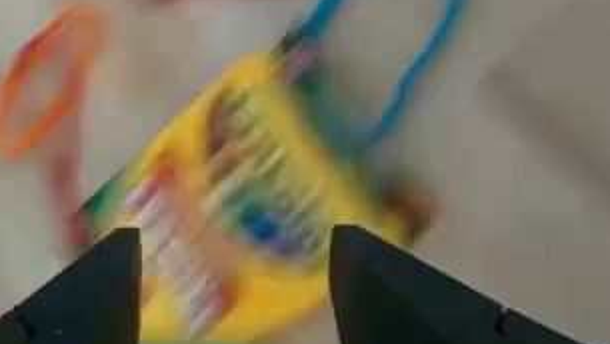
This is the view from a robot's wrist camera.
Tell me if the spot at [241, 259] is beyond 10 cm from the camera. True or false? True
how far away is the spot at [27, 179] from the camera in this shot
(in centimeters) The estimated depth of the spot at [27, 179] from the camera is 25.7 cm.
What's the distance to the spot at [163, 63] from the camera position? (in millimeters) The estimated depth of the spot at [163, 63] from the camera is 229 mm.
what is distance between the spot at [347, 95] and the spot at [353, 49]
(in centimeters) Measured in 3D, the distance from the spot at [347, 95] to the spot at [353, 49] is 1.4 cm.
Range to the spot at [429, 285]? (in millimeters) The distance between the lens and the spot at [429, 285] is 87 mm.
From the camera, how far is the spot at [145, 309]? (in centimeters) Measured from the camera, the spot at [145, 309] is 20.6 cm away.
